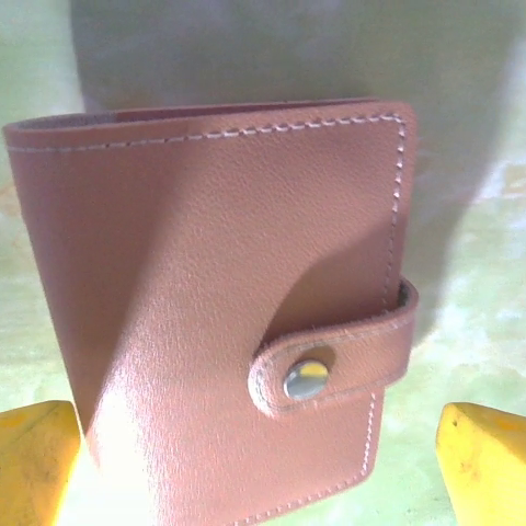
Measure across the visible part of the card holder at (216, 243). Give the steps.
True size ≈ 7.5 cm
Edge pixels: (53, 324), (414, 306)
Apparent size = √((414 - 53)² + (324 - 306)²) = 361 px
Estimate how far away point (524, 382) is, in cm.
14.6
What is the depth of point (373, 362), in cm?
9.5
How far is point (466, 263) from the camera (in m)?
0.12
